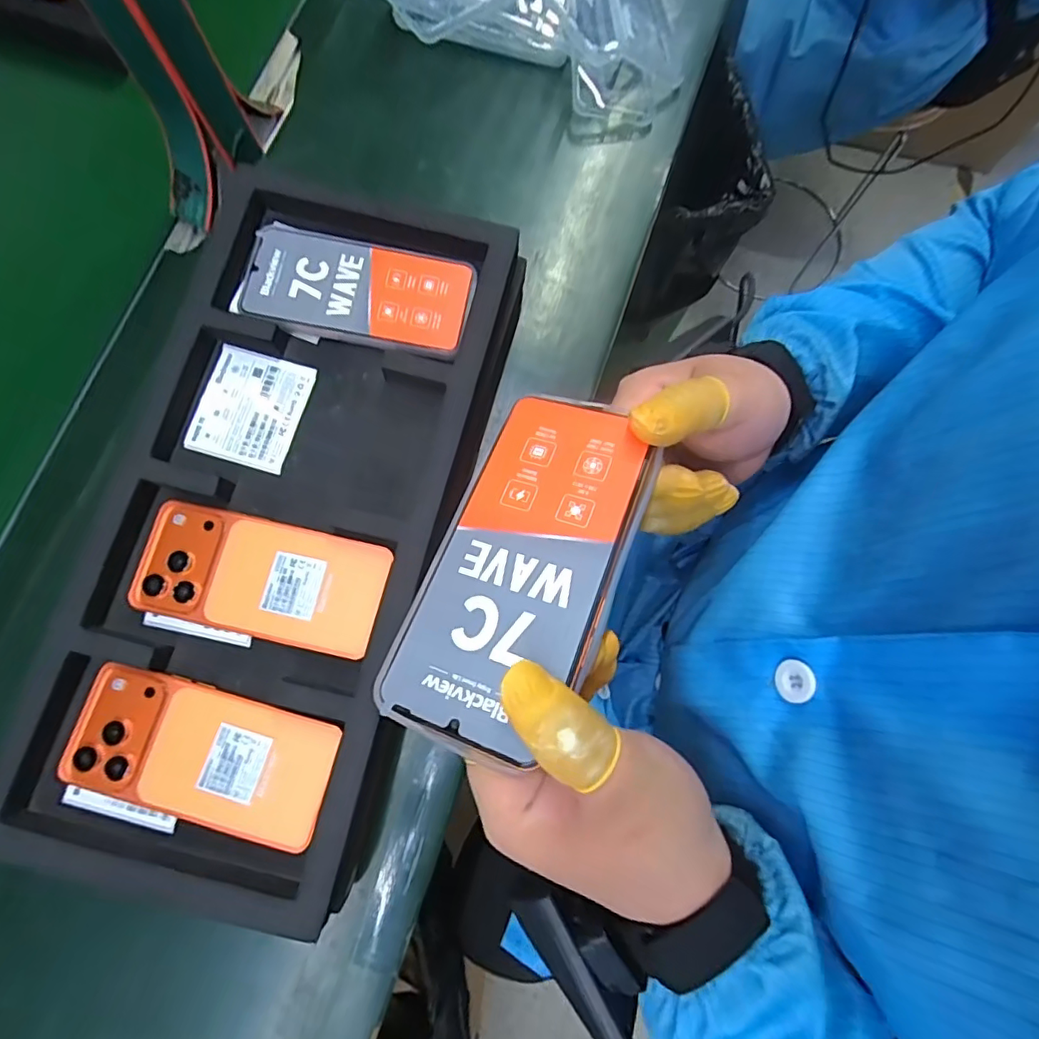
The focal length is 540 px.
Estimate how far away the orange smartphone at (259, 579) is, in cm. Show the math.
Edges: (143, 551), (379, 607)
True size parallel to the image plane: about 16.1 cm
Apparent size = sqrt((379 - 143)^2 + (607 - 551)^2) = 243 px
Distance from the camera = focal length * true size / apparent size = 540 * 16.1 / 243 = 35.8 cm
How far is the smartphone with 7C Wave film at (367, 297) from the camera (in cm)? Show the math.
Edges: (247, 268), (467, 315)
True size parallel to the image plane: about 16.7 cm
Apparent size = sqrt((467 - 247)^2 + (315 - 268)^2) = 225 px
Distance from the camera = focal length * true size / apparent size = 540 * 16.7 / 225 = 40.1 cm
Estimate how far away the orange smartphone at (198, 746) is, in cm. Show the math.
Edges: (78, 717), (324, 794)
True size parallel to the image plane: about 16.0 cm
Apparent size = sqrt((324 - 78)^2 + (794 - 717)^2) = 258 px
Distance from the camera = focal length * true size / apparent size = 540 * 16.0 / 258 = 33.5 cm
